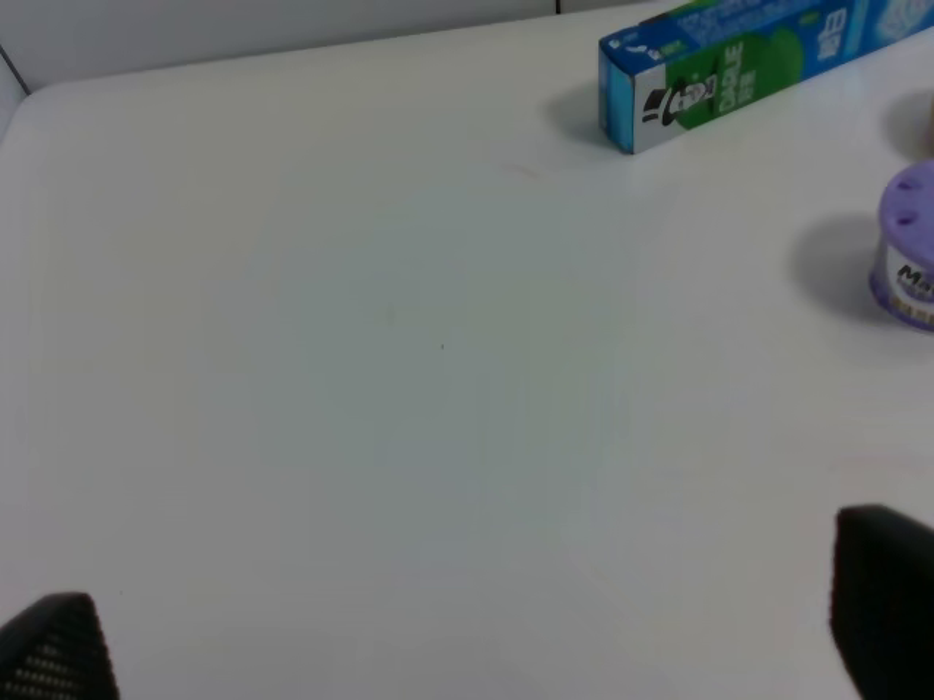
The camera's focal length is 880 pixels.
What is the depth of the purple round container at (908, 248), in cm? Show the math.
Real size ≈ 7.4 cm
Edge pixels: (901, 171), (901, 320)
Size in the image = 320 - 171 = 149 px
Distance = focal length × real size / size in the image = 880 × 7.4 / 149 = 43.7 cm
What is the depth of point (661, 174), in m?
0.543
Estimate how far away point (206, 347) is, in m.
0.489
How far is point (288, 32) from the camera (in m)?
0.653
